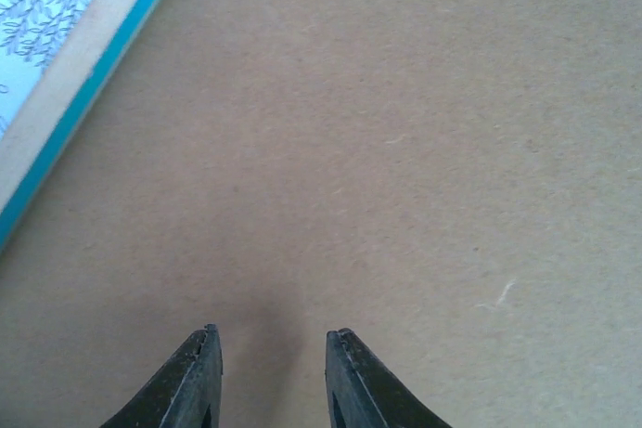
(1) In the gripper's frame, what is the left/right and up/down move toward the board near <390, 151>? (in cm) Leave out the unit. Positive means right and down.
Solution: [3.9, -3.2]
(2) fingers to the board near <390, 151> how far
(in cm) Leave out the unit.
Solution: 7.6
